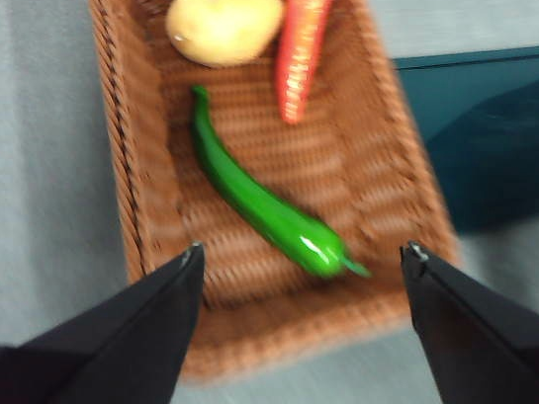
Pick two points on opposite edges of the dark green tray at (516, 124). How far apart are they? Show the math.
True span ≈ 16.9 cm
Opposite edges: (493, 51), (538, 212)
Span in pixels = √((538 - 493)² + (212 - 51)²) = 167 px
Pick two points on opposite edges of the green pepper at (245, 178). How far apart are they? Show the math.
True span ≈ 14.9 cm
Opposite edges: (192, 119), (333, 274)
Span in pixels = √((333 - 192)² + (274 - 119)²) = 210 px
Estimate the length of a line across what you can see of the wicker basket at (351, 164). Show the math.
True span ≈ 20.6 cm
Opposite edges: (115, 167), (399, 87)
Span in pixels = √((399 - 115)² + (167 - 87)²) = 295 px
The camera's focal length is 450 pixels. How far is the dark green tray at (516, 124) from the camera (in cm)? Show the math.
Distance = focal length · true span / span in pixels = 450 · 16.9 / 167 = 45.5 cm
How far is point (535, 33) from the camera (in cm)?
49.4
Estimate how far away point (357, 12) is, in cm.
35.7
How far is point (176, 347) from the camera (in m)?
0.11
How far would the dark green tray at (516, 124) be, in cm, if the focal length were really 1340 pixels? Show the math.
Distance = focal length · true span / span in pixels = 1340 · 16.9 / 167 = 135.6 cm
